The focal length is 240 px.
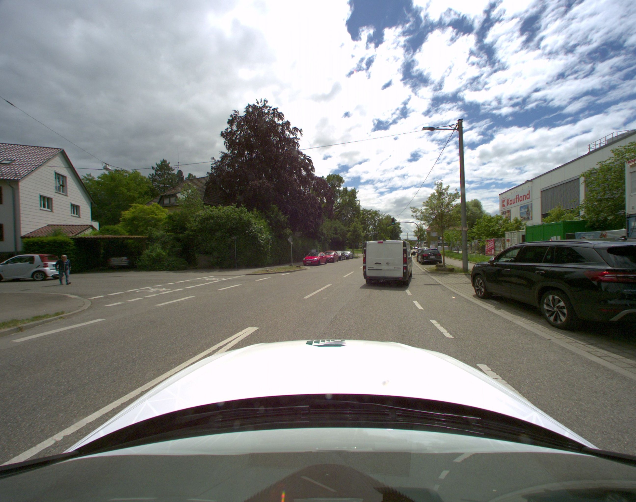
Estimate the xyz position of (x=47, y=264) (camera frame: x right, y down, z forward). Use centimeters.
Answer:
(-1624, 88, 1404)

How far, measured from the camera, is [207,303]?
7547 millimetres

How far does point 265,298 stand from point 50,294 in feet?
29.1

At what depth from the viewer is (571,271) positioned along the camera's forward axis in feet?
13.7

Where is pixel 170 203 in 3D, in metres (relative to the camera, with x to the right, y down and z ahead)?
(-18.18, -5.46, 28.52)

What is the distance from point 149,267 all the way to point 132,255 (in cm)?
329

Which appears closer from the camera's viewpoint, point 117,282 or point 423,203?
point 117,282

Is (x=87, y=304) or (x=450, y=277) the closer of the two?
(x=87, y=304)

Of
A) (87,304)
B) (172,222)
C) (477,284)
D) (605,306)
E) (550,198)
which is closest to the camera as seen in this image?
(605,306)

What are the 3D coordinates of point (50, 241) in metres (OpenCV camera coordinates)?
(-18.69, -0.57, 16.37)

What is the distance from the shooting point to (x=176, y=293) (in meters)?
9.93

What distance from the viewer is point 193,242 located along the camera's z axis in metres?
21.2

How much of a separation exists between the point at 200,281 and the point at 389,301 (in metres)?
11.3

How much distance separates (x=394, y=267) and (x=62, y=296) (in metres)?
13.0

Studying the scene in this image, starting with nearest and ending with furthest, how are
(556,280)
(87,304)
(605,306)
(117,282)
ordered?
(605,306) < (556,280) < (87,304) < (117,282)

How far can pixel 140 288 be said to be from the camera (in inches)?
453

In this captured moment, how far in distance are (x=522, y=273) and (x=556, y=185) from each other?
38.4m

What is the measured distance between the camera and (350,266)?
67.5 feet

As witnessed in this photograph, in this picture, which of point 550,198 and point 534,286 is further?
point 550,198

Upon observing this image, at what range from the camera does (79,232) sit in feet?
69.4

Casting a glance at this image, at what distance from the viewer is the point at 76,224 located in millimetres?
25947

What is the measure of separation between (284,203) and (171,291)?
18.2 m

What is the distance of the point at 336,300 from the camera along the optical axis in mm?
7143
